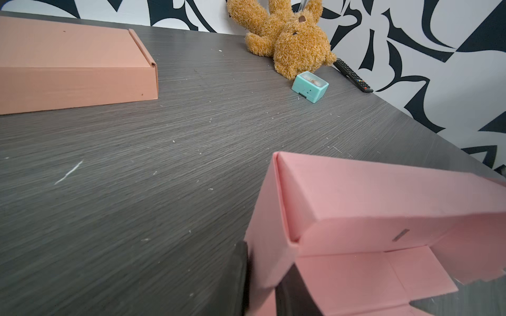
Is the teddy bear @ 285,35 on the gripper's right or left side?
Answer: From what I can see, right.
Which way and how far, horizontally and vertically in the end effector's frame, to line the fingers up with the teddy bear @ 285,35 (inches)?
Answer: Shift 2.5 in to the right and 5.0 in up.
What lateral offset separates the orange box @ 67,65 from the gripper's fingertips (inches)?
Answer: 7.1 in to the left, more or less.
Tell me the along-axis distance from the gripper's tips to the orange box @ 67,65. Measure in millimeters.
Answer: 124 mm more.
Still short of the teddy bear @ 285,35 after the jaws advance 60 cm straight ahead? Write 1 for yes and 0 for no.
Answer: 0
